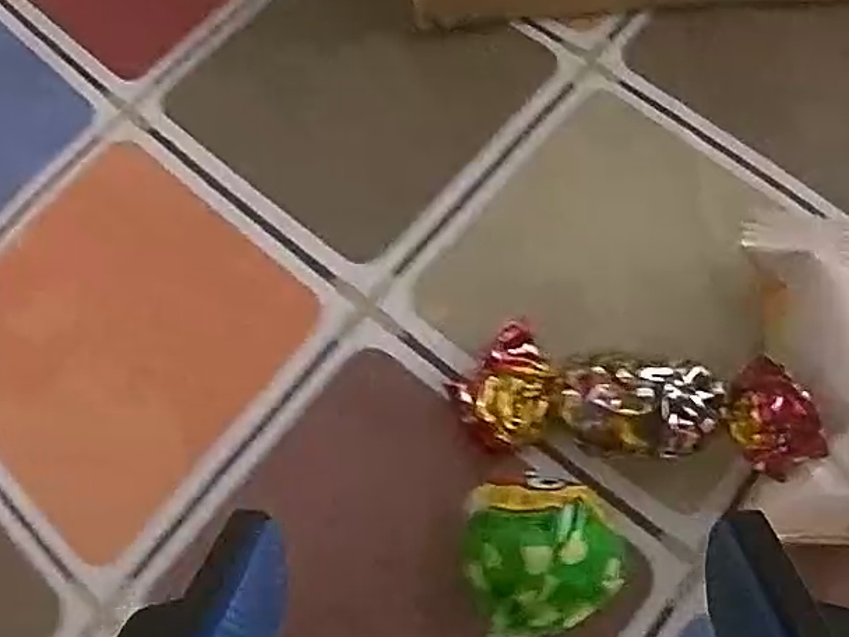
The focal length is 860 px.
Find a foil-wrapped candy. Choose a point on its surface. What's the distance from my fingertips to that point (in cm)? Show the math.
Where the fingertips would meet: pixel (494, 531), depth ≈ 13.1 cm
Foil-wrapped candy: pixel (610, 401), depth ≈ 13.5 cm
Ahead = object depth - fingertip depth = 13.5 - 13.1 = 0.4 cm
Right of the fingertips ≈ 1.8 cm
Down from the fingertips ≈ -2.0 cm
Straight-line distance = sqrt(ahead^2 + right^2 + down^2) = sqrt(0.4^2 + 1.8^2 + (-2.0)^2) = 2.7 cm
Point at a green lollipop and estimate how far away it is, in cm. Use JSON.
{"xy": [541, 558], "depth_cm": 11.9}
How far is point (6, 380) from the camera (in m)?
0.152
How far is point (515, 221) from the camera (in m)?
0.167
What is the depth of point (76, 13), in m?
0.190
